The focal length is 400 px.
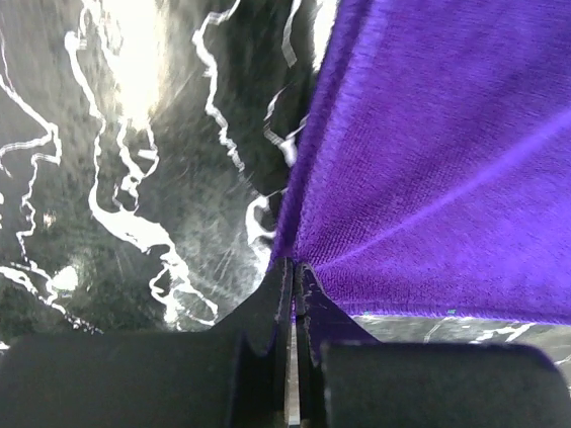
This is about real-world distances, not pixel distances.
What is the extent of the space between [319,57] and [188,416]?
10.4 cm

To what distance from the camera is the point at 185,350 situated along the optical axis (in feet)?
0.112

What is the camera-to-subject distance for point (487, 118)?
131mm

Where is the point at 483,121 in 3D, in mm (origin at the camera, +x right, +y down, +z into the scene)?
(67, -31, 131)

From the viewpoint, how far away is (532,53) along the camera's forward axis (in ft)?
0.385

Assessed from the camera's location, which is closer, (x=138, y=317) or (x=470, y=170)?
(x=470, y=170)

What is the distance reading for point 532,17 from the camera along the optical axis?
11.0 centimetres

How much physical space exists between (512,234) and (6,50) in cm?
18.4

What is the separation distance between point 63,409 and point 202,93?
3.95 inches

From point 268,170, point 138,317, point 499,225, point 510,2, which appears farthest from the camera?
point 138,317

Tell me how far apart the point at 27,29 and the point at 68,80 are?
0.047ft

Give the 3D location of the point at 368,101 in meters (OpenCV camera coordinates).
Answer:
(0.026, -0.035, 0.124)

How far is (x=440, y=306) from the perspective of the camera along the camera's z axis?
18.2cm

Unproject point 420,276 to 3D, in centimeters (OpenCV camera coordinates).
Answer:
(6.1, 2.8, 17.6)

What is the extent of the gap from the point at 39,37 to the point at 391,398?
11.9cm

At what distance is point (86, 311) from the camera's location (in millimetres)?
178

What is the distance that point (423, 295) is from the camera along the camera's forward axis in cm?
18.1

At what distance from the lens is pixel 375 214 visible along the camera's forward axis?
0.151 metres

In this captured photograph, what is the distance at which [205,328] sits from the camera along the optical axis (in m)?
0.195

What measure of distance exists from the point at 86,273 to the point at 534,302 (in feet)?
0.662

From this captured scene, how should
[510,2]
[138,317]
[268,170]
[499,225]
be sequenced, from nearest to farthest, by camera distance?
1. [510,2]
2. [268,170]
3. [499,225]
4. [138,317]

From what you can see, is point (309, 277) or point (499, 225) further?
point (499, 225)

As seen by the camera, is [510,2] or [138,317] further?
[138,317]
